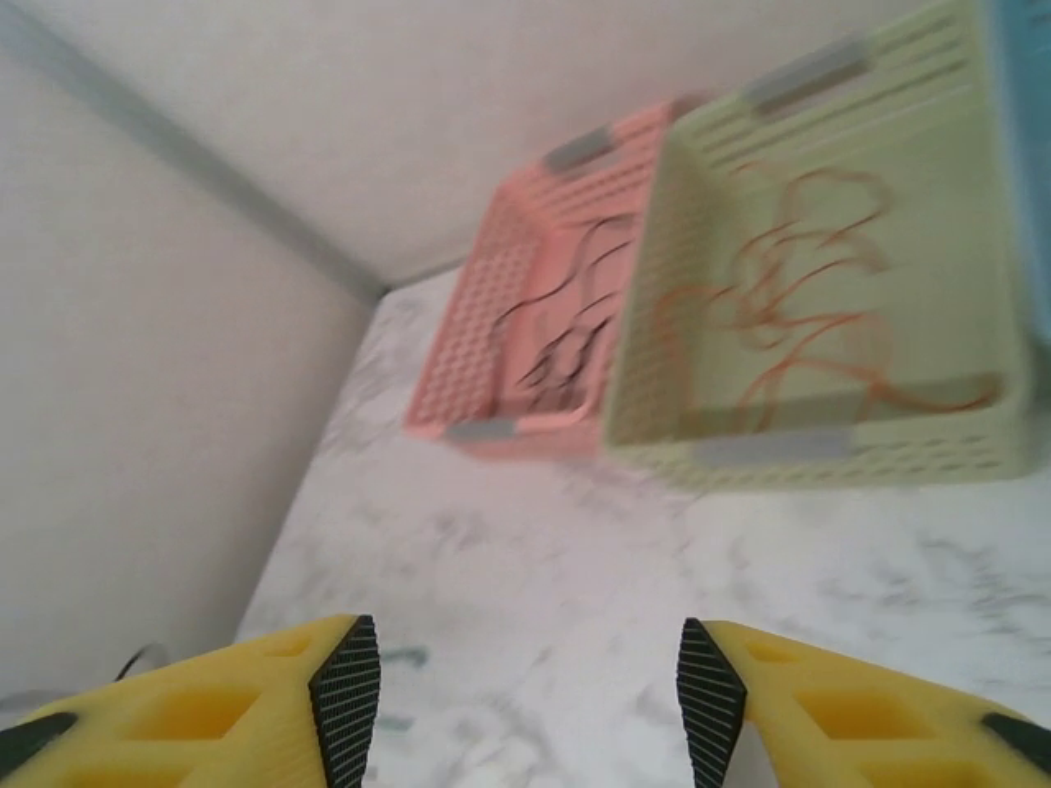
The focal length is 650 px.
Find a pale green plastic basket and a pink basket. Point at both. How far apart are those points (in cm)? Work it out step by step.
Pale green plastic basket: pixel (895, 105), depth ≈ 43.5 cm
Pink basket: pixel (509, 389), depth ≈ 61.1 cm
Offset in the image plane ≈ 32.7 cm
Depth offset = 61.1 - 43.5 = 17.6 cm
Total distance = √(offset in the image plane² + depth offset²) = √(32.7² + 17.6²) = 37.1 cm
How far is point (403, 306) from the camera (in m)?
0.875
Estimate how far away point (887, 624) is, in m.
0.316
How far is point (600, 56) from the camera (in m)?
0.538
